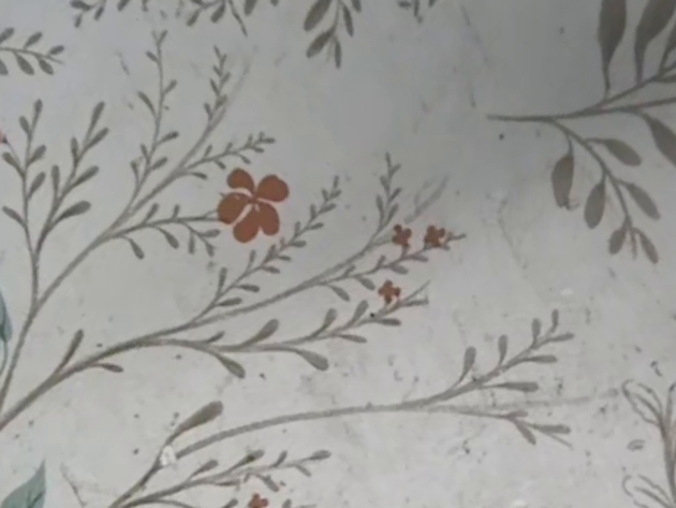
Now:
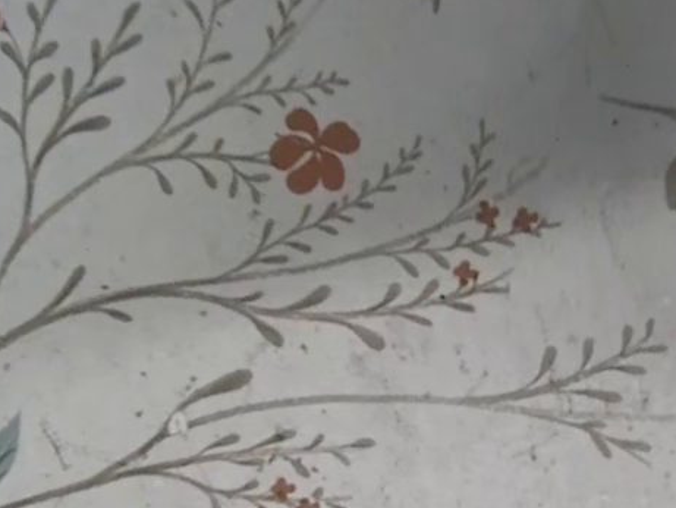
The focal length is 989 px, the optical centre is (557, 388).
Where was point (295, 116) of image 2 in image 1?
[234, 176]
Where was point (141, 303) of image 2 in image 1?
[129, 354]
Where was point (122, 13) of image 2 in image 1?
[91, 113]
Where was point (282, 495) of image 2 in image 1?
out of view
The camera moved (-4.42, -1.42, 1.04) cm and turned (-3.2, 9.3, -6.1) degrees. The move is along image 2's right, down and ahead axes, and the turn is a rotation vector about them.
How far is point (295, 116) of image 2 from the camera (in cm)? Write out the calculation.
Same point in image 1: (234, 176)
Lens distortion: small, but non-square pixels can throw off triangulation
Estimated depth ≈ 17.0 cm
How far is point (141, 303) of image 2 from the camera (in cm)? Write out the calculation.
Same point in image 1: (129, 354)
Lens distortion: small
Corrected for the turn = (129, 354) rotated by (3.2, -9.3, 6.1) degrees = (-71, 234)
Parallax in x = -71 - 141 = -212 px
Pixels from centre = -71 - 557 = -628 px
Depth = (focal length × move right - pixels from centre × move ahead) / parallax = (989 × (-4.42) - (-628) × 1.04) / (-212) = (-4371.38 - (-653.12)) / (-212) = -3718.26 / (-212) = 17.5 cm
